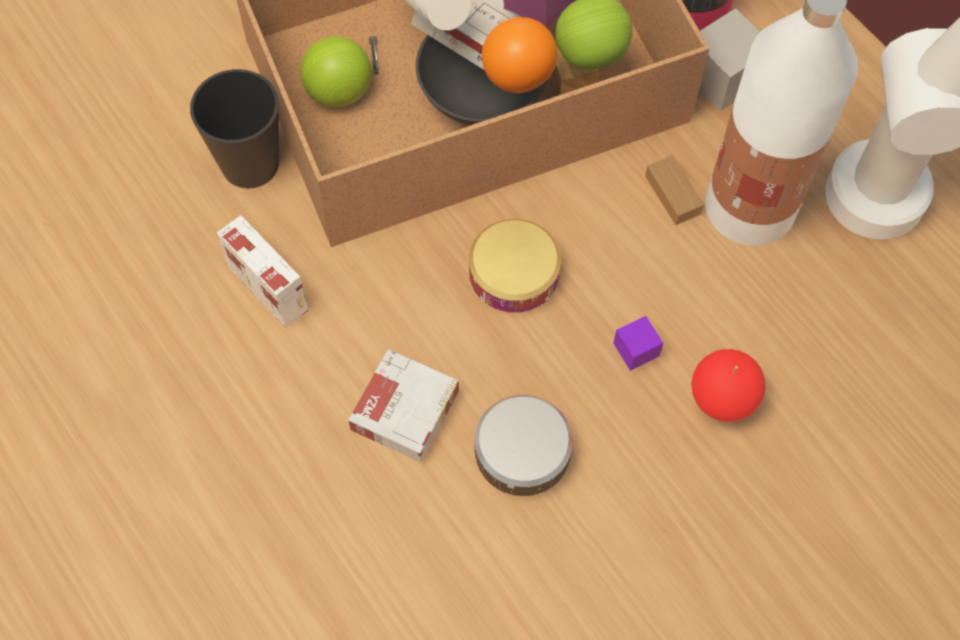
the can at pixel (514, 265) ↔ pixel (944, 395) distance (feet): 1.3
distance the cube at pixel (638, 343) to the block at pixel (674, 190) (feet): 0.6
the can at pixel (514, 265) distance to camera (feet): 4.1
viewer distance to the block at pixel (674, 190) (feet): 4.3
